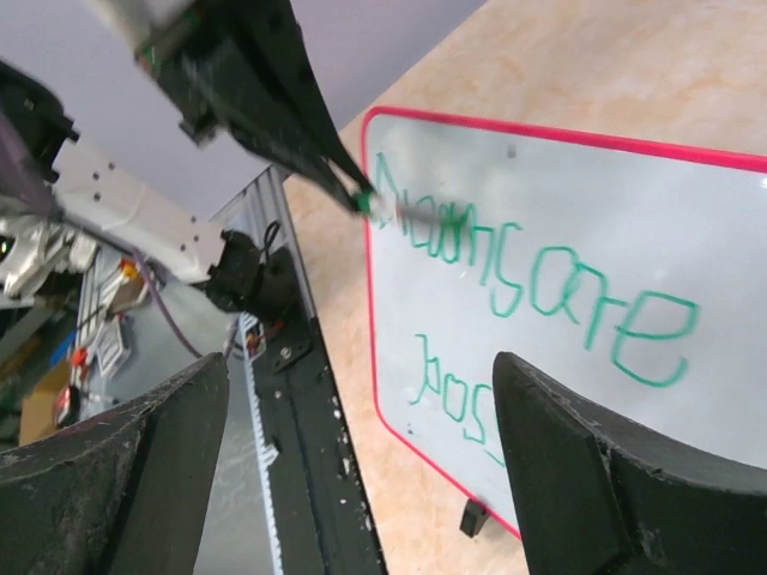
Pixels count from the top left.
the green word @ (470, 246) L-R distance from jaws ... 6.6 centimetres to the right
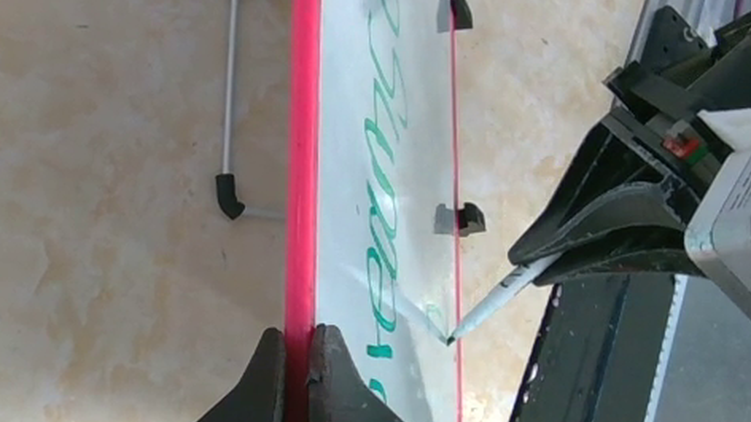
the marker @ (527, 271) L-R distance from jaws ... 11.1 centimetres to the right
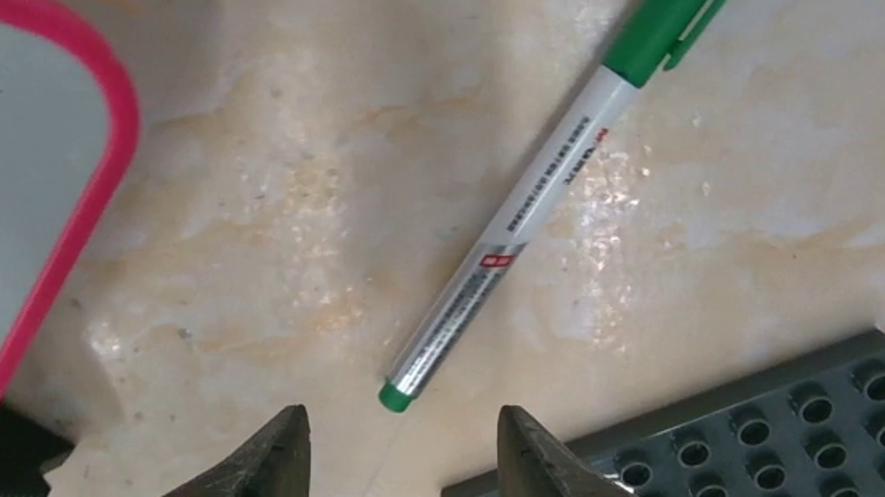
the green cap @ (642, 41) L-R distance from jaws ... 5.0 centimetres to the right
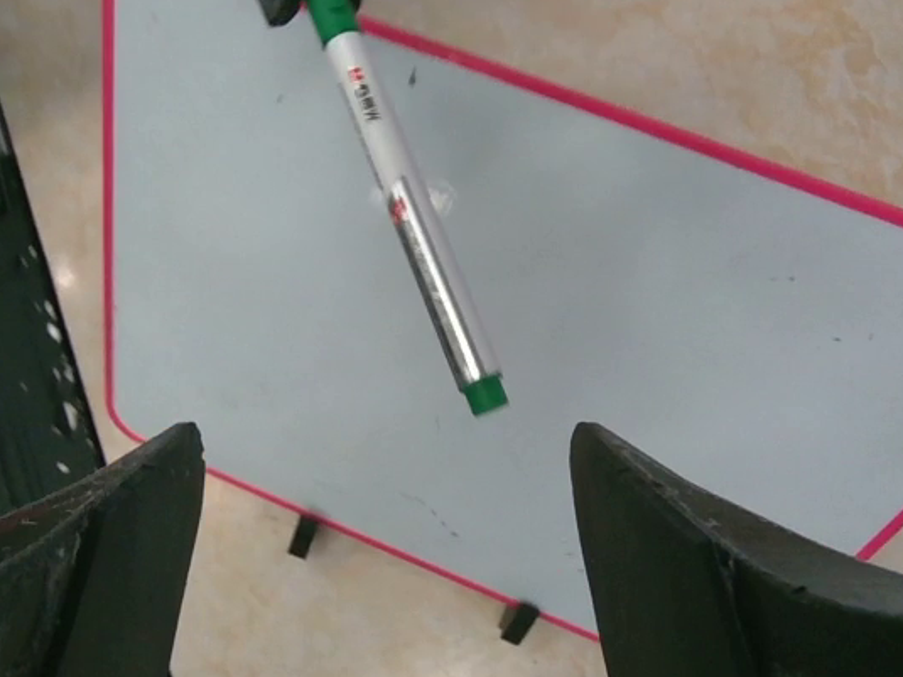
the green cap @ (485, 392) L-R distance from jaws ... 2.1 centimetres to the right
